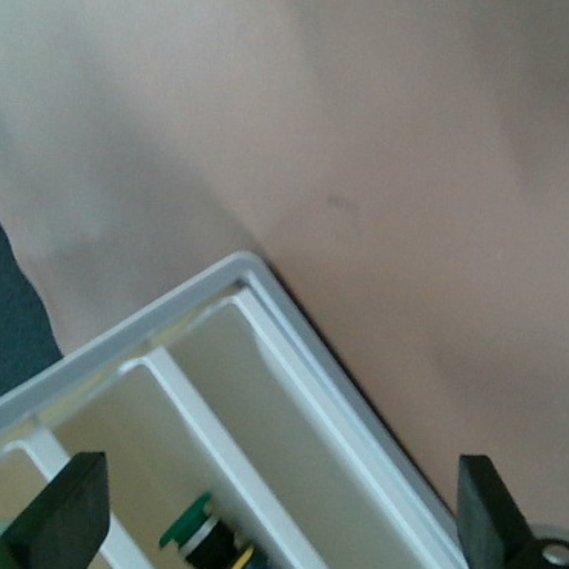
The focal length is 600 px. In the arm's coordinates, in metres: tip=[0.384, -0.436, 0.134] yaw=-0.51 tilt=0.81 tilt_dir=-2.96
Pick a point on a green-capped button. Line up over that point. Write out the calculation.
Green-capped button: at (194, 525)
Where the gripper would land: (501, 267)
Gap right in the image ≈ -0.114 m
Gap up in the image ≈ -0.167 m
Image right, in the arm's axes = (cos(yaw), sin(yaw)) = (cos(-0.51), sin(-0.51)) = (0.873, -0.488)
Image up, in the arm's axes = (-sin(yaw), cos(yaw)) = (0.488, 0.873)
Move = gap right × image right + gap up × image up = -0.114 × (0.873, -0.488) + (-0.167) × (0.488, 0.873) = (-0.181, -0.090) m
New position = tip + move = (0.384, -0.436) + (-0.181, -0.090) = (0.203, -0.526) m
Length of the move = √((-0.181)² + (-0.090)²) = 0.202 m
Lined up before moving (within 0.02 m)? 0.202 ≥ 0.02, so no
